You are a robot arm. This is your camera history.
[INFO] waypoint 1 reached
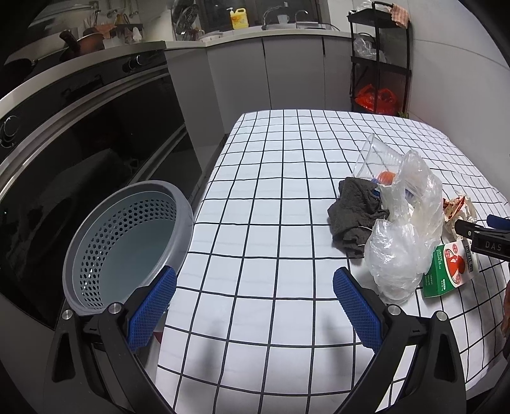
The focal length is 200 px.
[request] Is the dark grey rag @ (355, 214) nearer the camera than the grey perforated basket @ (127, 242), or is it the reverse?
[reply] the dark grey rag
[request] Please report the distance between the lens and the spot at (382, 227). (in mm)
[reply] 131 mm
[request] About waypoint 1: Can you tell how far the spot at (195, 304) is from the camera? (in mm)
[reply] 180 mm
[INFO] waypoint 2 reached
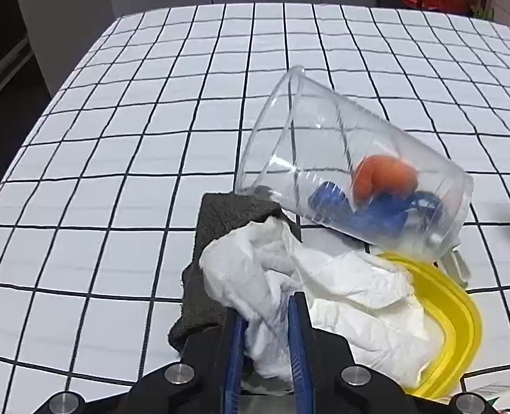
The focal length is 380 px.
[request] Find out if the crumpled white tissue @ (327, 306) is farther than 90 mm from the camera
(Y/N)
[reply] Y
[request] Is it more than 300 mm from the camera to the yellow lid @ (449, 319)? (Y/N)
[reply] N
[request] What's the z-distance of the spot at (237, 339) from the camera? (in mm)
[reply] 97 mm
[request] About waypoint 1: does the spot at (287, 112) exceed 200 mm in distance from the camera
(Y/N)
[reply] Y
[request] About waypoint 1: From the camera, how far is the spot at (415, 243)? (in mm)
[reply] 121 mm
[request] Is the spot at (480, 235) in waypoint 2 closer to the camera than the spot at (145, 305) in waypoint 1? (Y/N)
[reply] N
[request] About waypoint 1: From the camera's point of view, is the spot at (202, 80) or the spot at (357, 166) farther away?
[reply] the spot at (202, 80)
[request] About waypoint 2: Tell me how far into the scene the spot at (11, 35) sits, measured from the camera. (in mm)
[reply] 607 mm
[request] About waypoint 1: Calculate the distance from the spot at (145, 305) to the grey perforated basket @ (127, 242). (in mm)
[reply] 383 mm
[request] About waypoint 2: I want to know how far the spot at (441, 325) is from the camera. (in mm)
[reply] 161 mm
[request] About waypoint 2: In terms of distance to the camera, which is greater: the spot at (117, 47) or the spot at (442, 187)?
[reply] the spot at (117, 47)
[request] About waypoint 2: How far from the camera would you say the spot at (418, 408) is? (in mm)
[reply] 68 mm
